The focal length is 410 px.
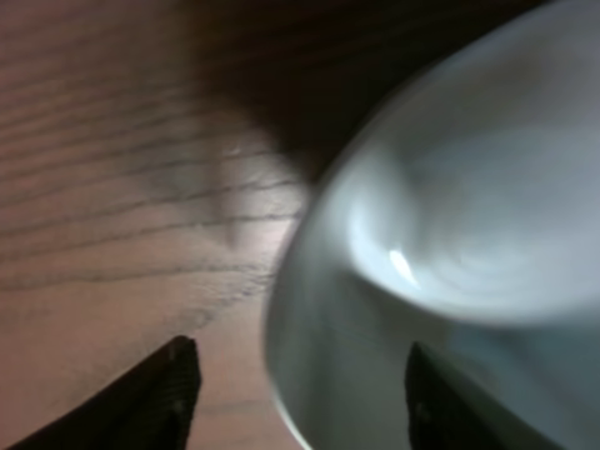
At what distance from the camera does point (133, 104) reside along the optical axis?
95 mm

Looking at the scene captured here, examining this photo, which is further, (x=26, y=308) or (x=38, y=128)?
(x=26, y=308)

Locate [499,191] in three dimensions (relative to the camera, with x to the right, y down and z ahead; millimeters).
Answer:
(51, -8, 103)

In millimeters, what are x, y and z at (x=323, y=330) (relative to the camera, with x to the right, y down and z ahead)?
(7, 31, 120)

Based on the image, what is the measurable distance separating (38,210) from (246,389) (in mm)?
88

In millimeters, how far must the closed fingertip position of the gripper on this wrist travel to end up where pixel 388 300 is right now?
38

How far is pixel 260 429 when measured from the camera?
0.154 metres

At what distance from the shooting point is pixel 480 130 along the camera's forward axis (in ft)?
0.314

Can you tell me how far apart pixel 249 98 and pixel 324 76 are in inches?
0.70

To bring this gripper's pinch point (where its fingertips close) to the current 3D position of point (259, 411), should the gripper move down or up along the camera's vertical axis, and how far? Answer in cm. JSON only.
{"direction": "down", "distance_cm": 3.4}

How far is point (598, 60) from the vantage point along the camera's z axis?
3.47 inches

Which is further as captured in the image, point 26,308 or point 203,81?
point 26,308

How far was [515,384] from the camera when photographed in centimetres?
12.2

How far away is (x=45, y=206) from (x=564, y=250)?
142mm

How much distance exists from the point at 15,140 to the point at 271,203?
6.6cm

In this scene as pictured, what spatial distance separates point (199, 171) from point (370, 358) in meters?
0.074

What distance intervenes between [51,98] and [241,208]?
0.052 metres

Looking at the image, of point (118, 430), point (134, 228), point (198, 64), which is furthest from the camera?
point (134, 228)

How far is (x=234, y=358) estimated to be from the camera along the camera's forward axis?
13.6 cm

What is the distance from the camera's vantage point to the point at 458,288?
11.7 centimetres

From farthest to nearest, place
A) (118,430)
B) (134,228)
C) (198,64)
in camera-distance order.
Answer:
(134,228) > (198,64) > (118,430)

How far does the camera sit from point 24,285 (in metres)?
0.122

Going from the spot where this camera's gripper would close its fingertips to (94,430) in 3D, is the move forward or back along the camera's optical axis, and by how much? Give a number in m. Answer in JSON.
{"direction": "back", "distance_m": 0.032}

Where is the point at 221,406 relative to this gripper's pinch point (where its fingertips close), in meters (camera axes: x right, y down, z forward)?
(-0.028, 0.032, 0.054)

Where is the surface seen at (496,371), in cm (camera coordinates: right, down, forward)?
(6.0, 4.5, 12.3)

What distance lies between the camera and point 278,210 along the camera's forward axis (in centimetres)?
10.8
